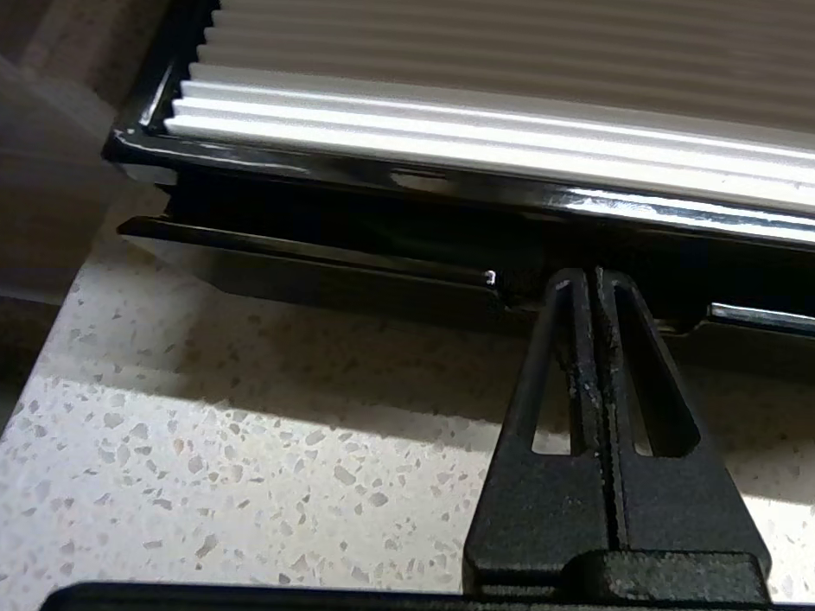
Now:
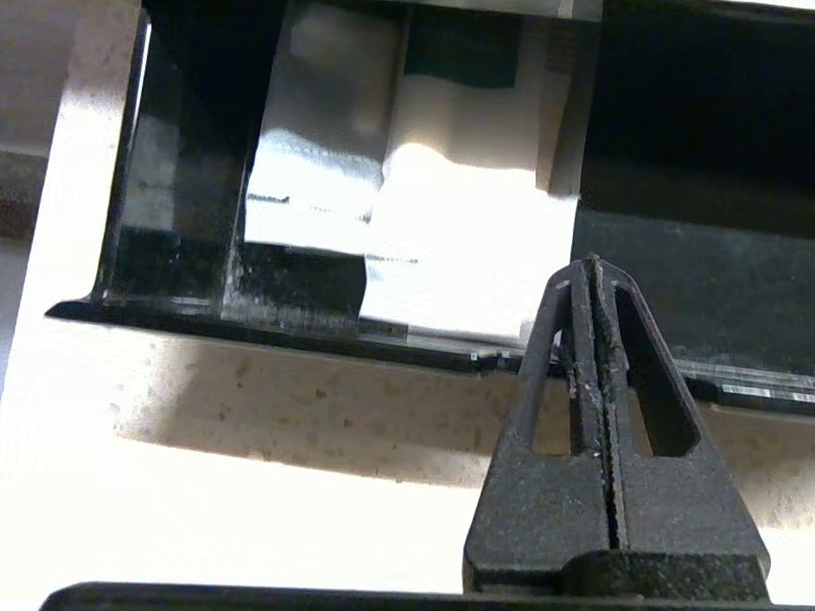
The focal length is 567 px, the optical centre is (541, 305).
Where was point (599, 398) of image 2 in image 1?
on the gripper
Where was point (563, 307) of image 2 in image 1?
on the gripper
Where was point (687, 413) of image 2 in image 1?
on the gripper
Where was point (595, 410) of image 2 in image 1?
on the gripper
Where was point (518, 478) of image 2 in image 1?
on the gripper
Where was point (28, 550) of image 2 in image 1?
out of view
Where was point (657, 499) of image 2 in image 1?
on the gripper
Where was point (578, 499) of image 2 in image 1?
on the gripper
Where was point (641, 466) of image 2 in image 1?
on the gripper
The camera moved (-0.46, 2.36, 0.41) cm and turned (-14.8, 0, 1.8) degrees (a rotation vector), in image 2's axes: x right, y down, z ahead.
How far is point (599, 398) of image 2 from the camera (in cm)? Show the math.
In image 1: it moves with the camera, so can't triangulate
Depth ≈ 9.1 cm
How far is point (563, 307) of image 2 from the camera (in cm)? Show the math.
In image 1: it moves with the camera, so can't triangulate
Depth ≈ 11.4 cm
